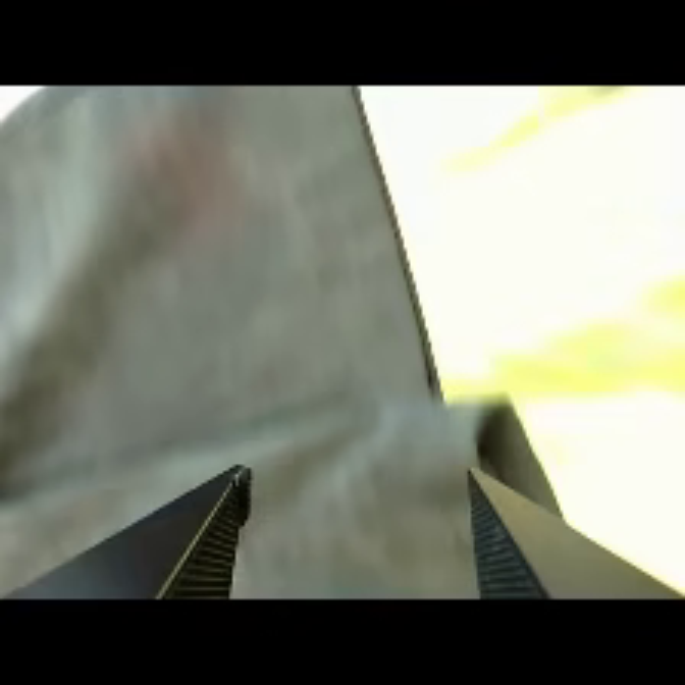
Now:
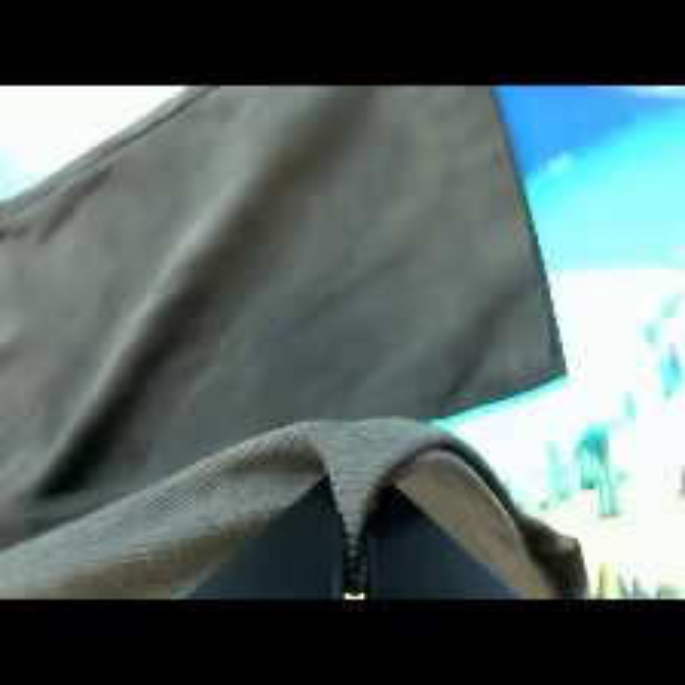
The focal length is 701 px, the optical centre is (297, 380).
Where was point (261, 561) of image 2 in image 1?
on the gripper
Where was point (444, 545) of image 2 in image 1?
on the gripper
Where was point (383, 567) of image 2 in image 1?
on the gripper
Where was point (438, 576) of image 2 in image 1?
on the gripper
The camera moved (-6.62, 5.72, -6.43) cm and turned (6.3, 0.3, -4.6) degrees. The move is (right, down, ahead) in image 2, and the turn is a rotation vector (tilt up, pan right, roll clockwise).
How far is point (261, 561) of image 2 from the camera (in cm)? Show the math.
Same point in image 1: it moves with the camera, so can't triangulate
Estimated depth ≈ 11.2 cm
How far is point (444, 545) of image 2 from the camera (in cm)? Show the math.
Same point in image 1: it moves with the camera, so can't triangulate
Estimated depth ≈ 12.0 cm
